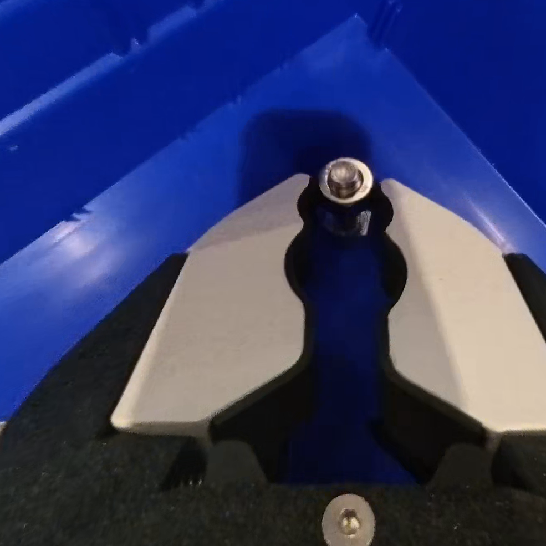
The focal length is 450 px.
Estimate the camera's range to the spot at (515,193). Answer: The camera is 0.16m from the spot at (515,193).
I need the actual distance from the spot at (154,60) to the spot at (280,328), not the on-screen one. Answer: roughly 0.09m
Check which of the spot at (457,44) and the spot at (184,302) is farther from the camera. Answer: The spot at (457,44) is the more distant one.
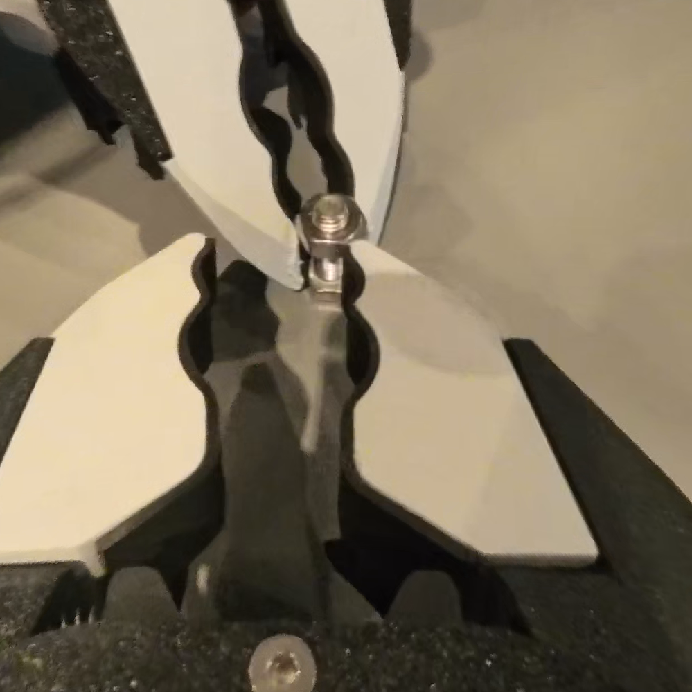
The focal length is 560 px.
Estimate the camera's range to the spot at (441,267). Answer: The camera is 0.18m from the spot at (441,267).
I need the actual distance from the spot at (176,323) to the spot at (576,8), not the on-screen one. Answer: roughly 0.23m
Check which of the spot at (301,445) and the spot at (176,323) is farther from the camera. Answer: The spot at (301,445) is the more distant one.
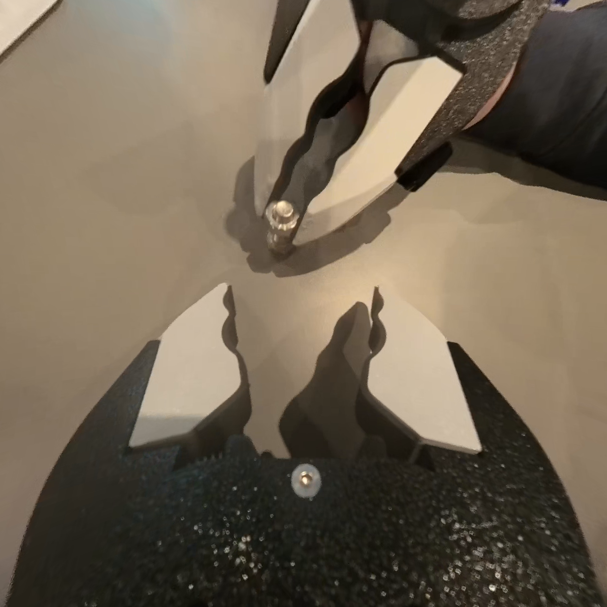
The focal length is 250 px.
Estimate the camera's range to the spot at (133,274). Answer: The camera is 0.15m from the spot at (133,274).
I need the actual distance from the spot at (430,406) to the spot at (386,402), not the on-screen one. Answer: roughly 0.01m
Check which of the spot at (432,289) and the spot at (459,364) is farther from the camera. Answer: The spot at (432,289) is the more distant one.
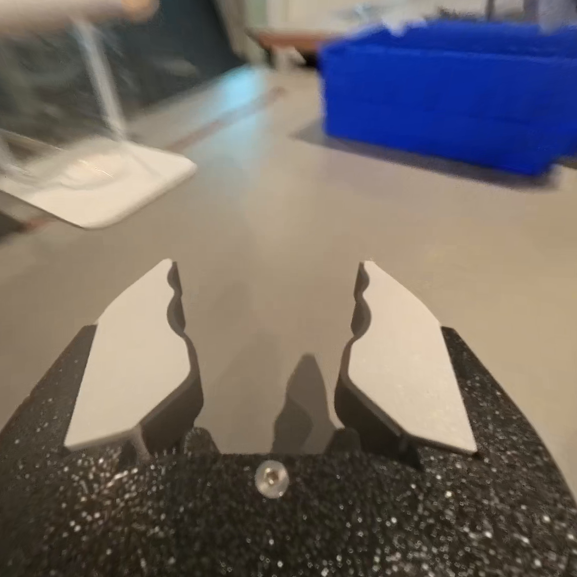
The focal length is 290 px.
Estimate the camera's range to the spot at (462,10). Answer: The camera is 0.68m from the spot at (462,10).
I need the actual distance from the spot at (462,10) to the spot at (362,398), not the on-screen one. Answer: roughly 0.99m
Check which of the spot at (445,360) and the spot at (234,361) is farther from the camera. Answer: The spot at (234,361) is the more distant one.
